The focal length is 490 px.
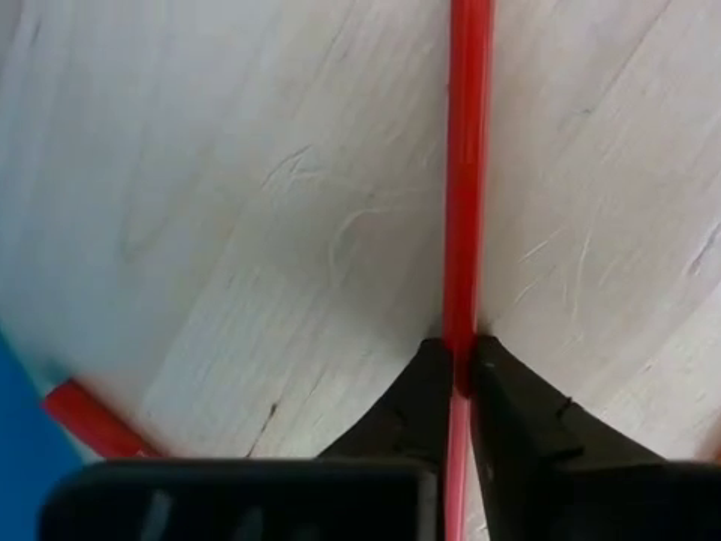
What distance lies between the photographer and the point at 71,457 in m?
0.113

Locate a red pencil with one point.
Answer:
[466, 181]

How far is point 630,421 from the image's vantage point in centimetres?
10.2

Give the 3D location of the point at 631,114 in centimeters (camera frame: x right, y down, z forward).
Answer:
(4.6, -2.6, 7.8)

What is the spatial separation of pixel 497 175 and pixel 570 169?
1.3 centimetres

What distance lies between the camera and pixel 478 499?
10.9 centimetres

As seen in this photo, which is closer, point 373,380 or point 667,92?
point 667,92

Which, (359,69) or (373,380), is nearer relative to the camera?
(359,69)

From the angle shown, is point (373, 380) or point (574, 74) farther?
point (373, 380)

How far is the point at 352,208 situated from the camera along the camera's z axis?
3.45 inches

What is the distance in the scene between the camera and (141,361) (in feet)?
0.335

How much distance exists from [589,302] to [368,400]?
49 mm

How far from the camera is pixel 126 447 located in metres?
0.109

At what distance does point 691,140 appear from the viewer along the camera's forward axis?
79 millimetres

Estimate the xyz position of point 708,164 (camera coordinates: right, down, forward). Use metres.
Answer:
(0.062, -0.019, 0.080)

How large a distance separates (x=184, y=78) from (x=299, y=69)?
0.019 meters

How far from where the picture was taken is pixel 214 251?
0.092 metres
